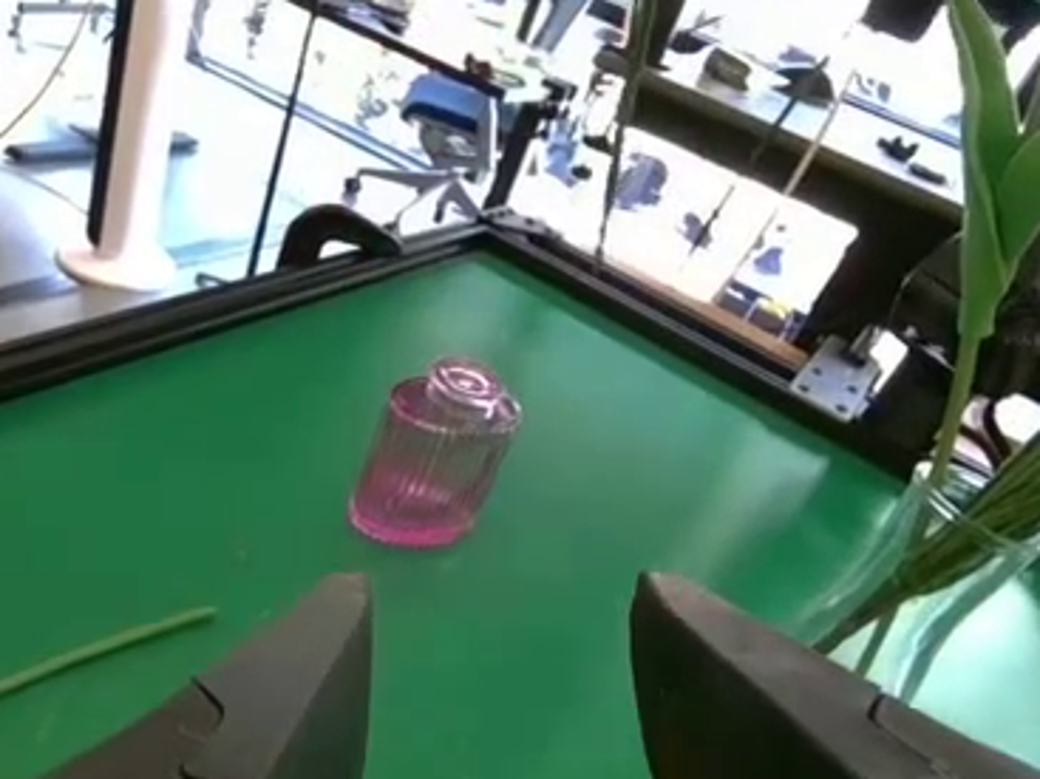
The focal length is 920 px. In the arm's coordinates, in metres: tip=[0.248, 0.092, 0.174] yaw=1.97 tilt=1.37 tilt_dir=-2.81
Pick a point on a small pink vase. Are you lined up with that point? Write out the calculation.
Small pink vase: at (432, 460)
Where the gripper would land if lowered vertically: below the image
Gap right in the image ≈ 0.049 m
Gap up in the image ≈ 0.254 m
Image right, in the arm's axes = (cos(yaw), sin(yaw)) = (cos(1.97), sin(1.97)) = (-0.389, 0.921)
Image up, in the arm's axes = (-sin(yaw), cos(yaw)) = (-0.921, -0.389)
Move = gap right × image right + gap up × image up = 0.049 × (-0.389, 0.921) + 0.254 × (-0.921, -0.389) = (-0.253, -0.054) m
Target = tip + move = (0.248, 0.092) + (-0.253, -0.054) = (-0.005, 0.038) m
Length of the move = √((-0.253)² + (-0.054)²) = 0.259 m
Lined up (within 0.02 m)? 0.259 ≥ 0.02, so no
